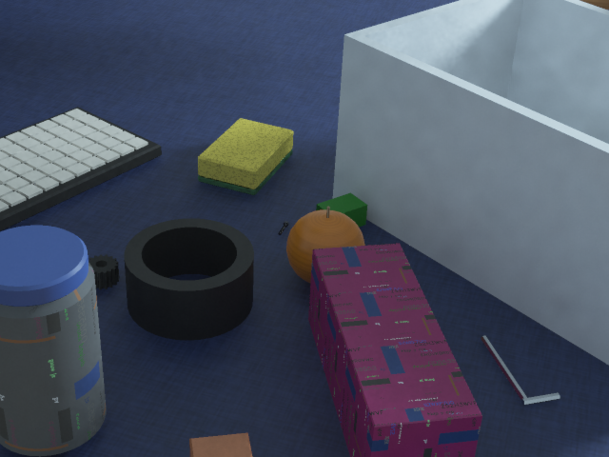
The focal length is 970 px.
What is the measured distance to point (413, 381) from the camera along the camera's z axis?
0.63 metres

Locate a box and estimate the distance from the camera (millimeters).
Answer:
[387,357], 647 millimeters

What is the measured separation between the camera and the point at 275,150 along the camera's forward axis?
0.97 metres

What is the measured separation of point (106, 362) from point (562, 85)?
0.56 meters

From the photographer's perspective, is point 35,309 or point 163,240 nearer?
point 35,309

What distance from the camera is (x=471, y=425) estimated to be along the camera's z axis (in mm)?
607

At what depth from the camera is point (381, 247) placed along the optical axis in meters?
0.76

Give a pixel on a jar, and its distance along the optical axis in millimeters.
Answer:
[37, 339], 594 millimeters

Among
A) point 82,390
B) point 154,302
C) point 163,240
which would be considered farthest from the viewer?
point 163,240

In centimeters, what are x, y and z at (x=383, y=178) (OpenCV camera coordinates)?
(7.3, -4.6, 88.7)

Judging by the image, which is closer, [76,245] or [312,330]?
[76,245]

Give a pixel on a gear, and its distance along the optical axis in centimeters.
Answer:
(105, 270), 80.7 centimeters

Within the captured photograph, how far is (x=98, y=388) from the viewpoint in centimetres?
65.4

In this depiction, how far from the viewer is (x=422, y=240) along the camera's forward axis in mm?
875

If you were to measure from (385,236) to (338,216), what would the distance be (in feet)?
0.33

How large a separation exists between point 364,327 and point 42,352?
0.707ft

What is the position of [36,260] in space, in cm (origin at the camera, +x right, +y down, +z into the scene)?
(-16.5, 2.0, 60.0)

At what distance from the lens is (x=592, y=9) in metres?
0.95

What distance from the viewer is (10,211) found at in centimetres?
88.2

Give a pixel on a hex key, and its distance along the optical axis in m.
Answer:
(514, 382), 0.731 m

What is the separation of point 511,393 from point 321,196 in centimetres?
31.0
